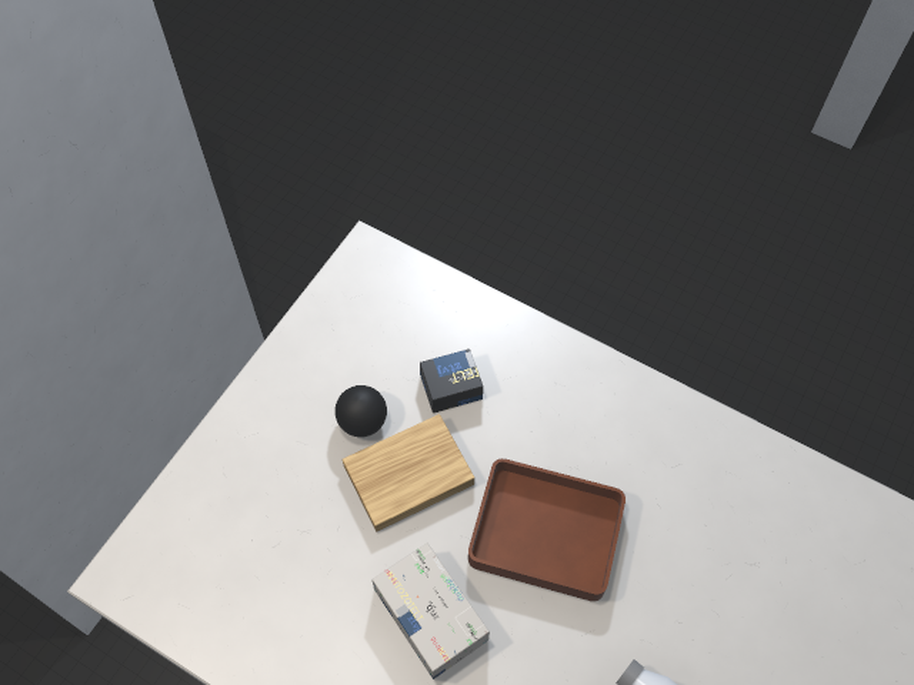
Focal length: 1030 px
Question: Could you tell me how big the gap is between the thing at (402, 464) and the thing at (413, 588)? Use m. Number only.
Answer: 0.047

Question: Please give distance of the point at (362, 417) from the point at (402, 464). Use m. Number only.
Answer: 0.068

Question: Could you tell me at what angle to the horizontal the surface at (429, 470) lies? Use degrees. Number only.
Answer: 0

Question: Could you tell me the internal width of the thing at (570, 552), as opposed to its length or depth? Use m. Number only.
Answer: 0.112

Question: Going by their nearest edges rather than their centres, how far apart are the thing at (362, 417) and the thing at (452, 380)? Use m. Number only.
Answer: 0.050

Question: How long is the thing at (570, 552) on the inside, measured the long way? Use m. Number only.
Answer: 0.141

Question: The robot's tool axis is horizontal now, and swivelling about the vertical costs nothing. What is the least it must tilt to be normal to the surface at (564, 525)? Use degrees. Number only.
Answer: 90

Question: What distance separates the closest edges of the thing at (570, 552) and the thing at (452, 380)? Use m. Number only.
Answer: 0.086

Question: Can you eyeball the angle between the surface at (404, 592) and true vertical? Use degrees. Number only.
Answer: 90

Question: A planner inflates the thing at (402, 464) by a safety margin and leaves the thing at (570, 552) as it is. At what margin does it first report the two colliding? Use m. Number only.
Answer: 0.015

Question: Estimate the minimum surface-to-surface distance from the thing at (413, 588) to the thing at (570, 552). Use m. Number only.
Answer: 0.030

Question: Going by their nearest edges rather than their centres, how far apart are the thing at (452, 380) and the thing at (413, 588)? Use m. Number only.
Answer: 0.165

